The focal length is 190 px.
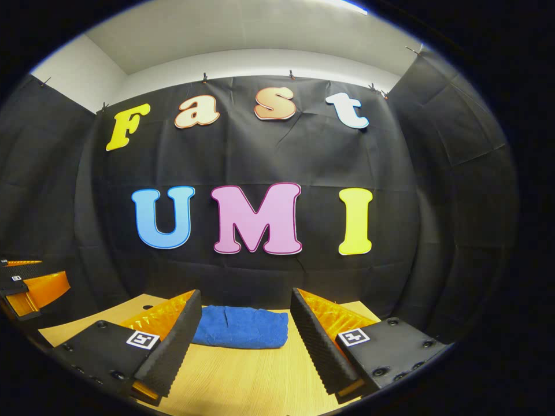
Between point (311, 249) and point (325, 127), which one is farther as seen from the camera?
point (325, 127)

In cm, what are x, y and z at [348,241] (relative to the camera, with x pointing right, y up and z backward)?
(30.0, -15.4, -72.1)

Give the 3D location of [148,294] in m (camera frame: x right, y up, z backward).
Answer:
(-0.639, -0.516, -0.677)

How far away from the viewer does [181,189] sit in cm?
69.3

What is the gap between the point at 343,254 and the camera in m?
0.718

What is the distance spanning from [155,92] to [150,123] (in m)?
0.300

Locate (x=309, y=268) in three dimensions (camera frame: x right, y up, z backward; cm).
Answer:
(13.9, -27.6, -71.6)

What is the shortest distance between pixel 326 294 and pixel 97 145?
4.872ft

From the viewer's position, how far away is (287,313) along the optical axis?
2.208 feet

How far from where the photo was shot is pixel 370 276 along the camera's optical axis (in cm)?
73.1

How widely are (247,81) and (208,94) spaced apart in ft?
0.830

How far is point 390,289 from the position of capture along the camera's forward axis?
734mm

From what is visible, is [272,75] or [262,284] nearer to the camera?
[262,284]

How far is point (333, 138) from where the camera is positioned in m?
0.800

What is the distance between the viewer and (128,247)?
650 mm

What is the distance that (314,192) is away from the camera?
0.733 metres

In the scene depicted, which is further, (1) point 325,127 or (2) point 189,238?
(1) point 325,127

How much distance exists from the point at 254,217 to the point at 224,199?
5.73 inches

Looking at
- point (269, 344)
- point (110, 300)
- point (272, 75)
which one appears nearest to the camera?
point (269, 344)

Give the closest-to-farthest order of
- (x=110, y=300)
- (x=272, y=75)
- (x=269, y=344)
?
(x=269, y=344)
(x=110, y=300)
(x=272, y=75)

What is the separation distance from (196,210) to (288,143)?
1.676 ft

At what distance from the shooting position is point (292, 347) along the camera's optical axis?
422 mm

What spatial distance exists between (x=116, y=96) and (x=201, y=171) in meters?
1.067
